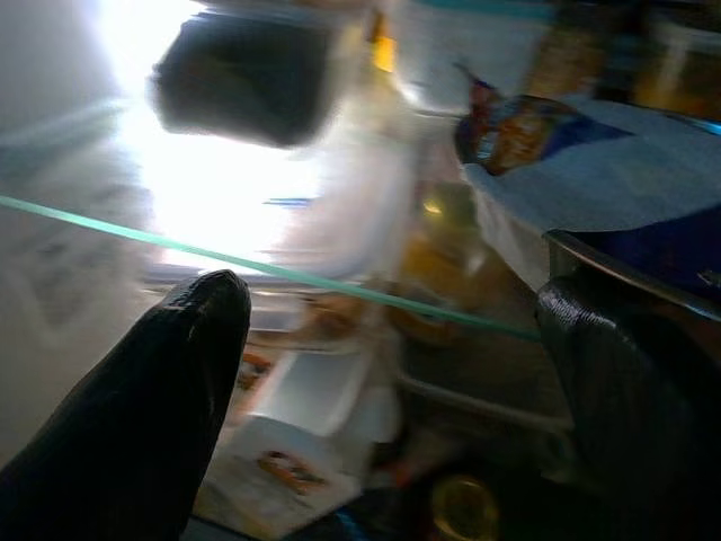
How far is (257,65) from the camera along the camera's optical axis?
0.568 ft

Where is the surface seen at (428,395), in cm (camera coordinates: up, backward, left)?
(-7.6, -26.3, -4.1)

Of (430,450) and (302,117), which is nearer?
(302,117)

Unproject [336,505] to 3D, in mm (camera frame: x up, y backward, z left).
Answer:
(-130, -244, 12)

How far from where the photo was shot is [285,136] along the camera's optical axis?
0.644 feet

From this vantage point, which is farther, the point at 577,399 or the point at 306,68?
the point at 306,68

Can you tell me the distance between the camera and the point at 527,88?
0.843ft

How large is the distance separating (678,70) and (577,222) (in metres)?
0.145

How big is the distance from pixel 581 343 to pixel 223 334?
65 mm

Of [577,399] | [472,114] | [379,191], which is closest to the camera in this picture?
[577,399]

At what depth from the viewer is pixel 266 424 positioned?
0.228 meters

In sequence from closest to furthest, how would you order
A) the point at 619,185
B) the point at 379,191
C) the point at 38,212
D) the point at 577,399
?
the point at 577,399
the point at 619,185
the point at 38,212
the point at 379,191

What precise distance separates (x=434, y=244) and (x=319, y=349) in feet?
0.284

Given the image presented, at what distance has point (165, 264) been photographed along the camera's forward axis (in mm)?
235

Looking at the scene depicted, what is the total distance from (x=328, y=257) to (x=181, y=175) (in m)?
0.081

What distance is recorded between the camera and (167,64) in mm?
181

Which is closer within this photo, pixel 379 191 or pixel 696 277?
pixel 696 277

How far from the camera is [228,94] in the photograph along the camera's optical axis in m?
0.185

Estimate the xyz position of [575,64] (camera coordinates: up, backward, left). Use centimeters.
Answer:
(11.0, -25.2, -12.1)

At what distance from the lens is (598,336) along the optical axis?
0.075 metres

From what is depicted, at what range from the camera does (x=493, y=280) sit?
264 mm

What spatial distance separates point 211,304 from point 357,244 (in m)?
0.146

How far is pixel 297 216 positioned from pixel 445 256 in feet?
0.286
